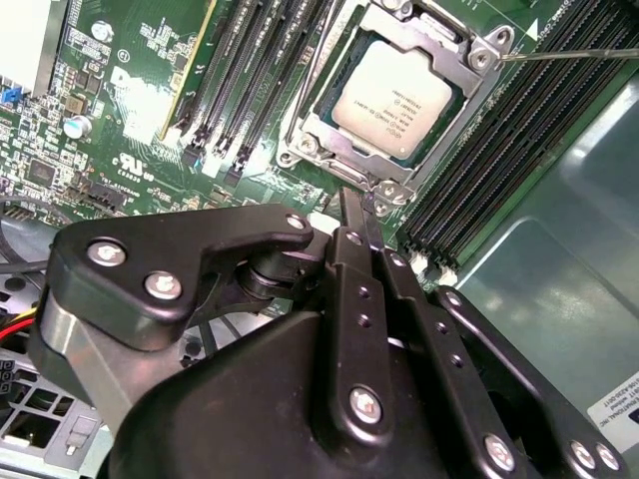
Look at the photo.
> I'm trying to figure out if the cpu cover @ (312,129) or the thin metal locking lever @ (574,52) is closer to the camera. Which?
the thin metal locking lever
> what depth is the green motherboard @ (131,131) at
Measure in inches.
7 inches
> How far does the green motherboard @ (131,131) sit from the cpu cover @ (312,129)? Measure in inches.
3 inches
